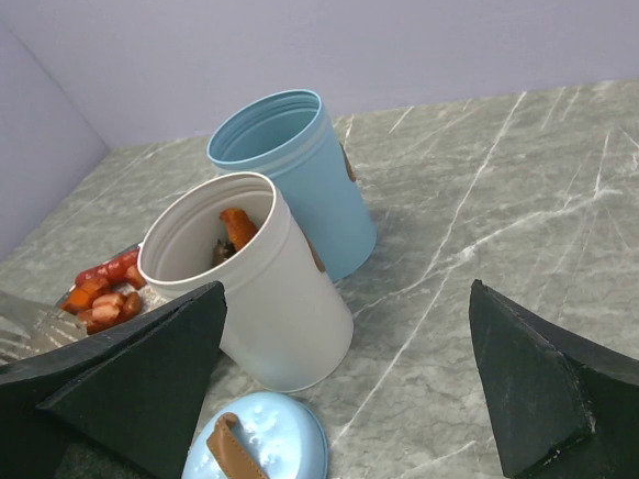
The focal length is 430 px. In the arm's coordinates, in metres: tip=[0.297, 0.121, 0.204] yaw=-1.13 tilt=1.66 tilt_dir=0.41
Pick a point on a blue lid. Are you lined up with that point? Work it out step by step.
Blue lid: pixel (261, 459)
Where the gripper would land if lowered vertically: (452, 473)
Error right in the picture ≈ -0.127 m
Error up in the picture ≈ 0.012 m
Picture right, in the arm's axes = (cos(yaw), sin(yaw)) = (cos(-1.13), sin(-1.13)) = (0.427, -0.904)
Picture up, in the arm's axes = (-sin(yaw), cos(yaw)) = (0.904, 0.427)
Move = error right × picture right + error up × picture up = -0.127 × (0.427, -0.904) + 0.012 × (0.904, 0.427) = (-0.043, 0.120) m
New position = tip + move = (0.297, 0.121) + (-0.043, 0.120) = (0.254, 0.241) m
Length of the move = √((-0.043)² + 0.120²) = 0.127 m
Lined up (within 0.02 m)? 0.127 ≥ 0.02, so no
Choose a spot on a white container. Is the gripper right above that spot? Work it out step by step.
White container: pixel (280, 310)
Where the gripper would land if lowered vertically: (452, 473)
Error right in the picture ≈ -0.090 m
Error up in the picture ≈ 0.086 m
Picture right, in the arm's axes = (cos(yaw), sin(yaw)) = (cos(-1.13), sin(-1.13)) = (0.427, -0.904)
Picture up, in the arm's axes = (-sin(yaw), cos(yaw)) = (0.904, 0.427)
Move = error right × picture right + error up × picture up = -0.090 × (0.427, -0.904) + 0.086 × (0.904, 0.427) = (0.039, 0.118) m
New position = tip + move = (0.297, 0.121) + (0.039, 0.118) = (0.336, 0.239) m
Length of the move = √(0.039² + 0.118²) = 0.124 m
Lined up (within 0.02 m)? 0.124 ≥ 0.02, so no
